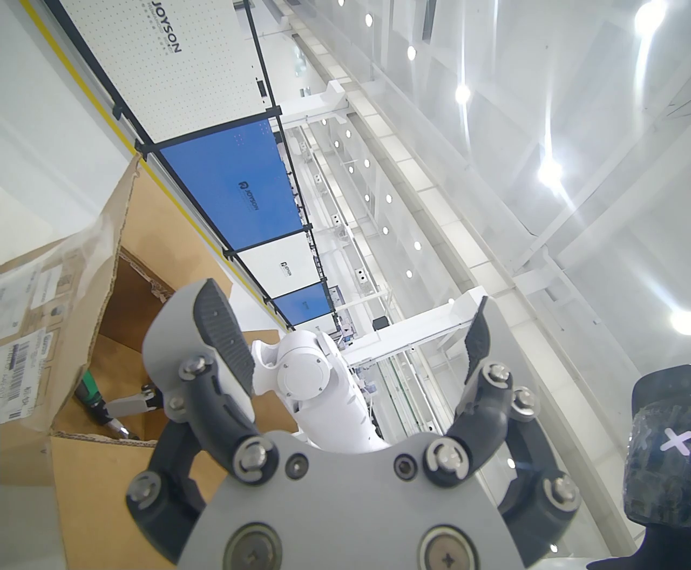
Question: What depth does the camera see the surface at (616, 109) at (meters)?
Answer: 2.82 m

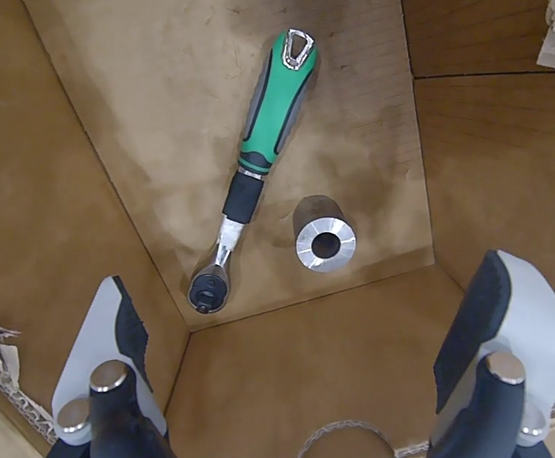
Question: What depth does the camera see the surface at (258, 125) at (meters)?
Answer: 0.22 m

